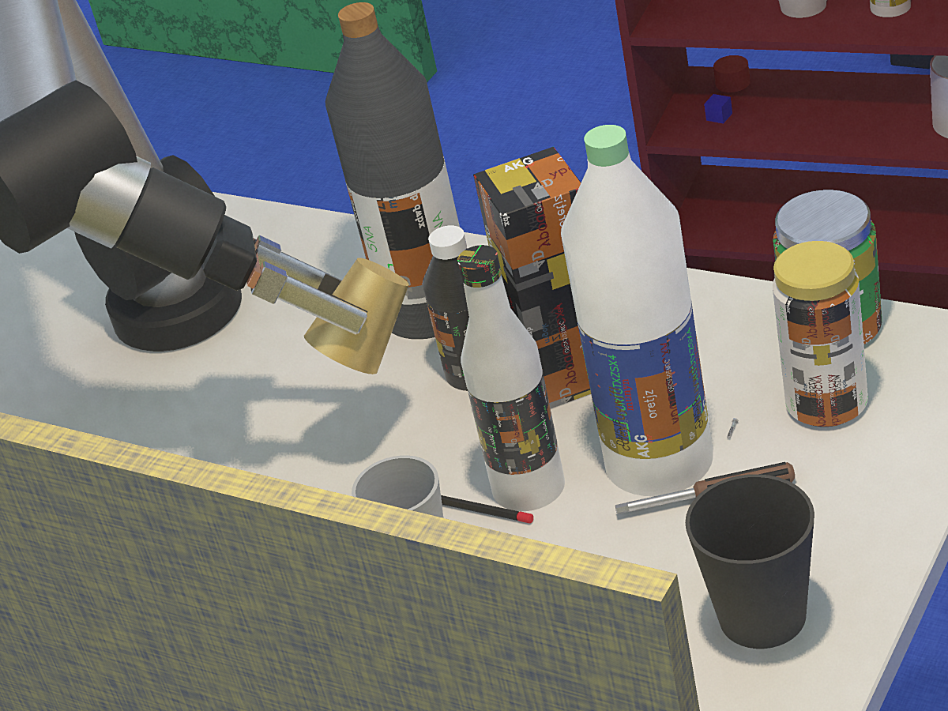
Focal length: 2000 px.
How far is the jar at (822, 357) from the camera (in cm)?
164.3
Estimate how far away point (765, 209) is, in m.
2.961
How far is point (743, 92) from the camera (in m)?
2.893
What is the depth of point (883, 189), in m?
2.948
